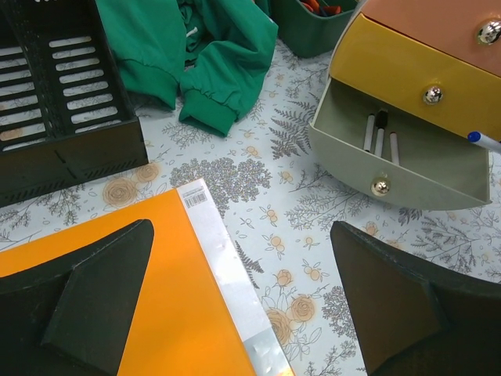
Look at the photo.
Should someone behind the camera, looking the same way, grab the grey-green bottom drawer at pixel (441, 174) with their left or right hand if they want to reach across their body? -> Left.
Suppose a sheet of paper hides the photo's right half. Would most of the grey-green bottom drawer at pixel (441, 174) be hidden? -> Yes.
If this image were spun half a turn, would the gripper appear right of the blue-capped marker at pixel (475, 137)? -> Yes.
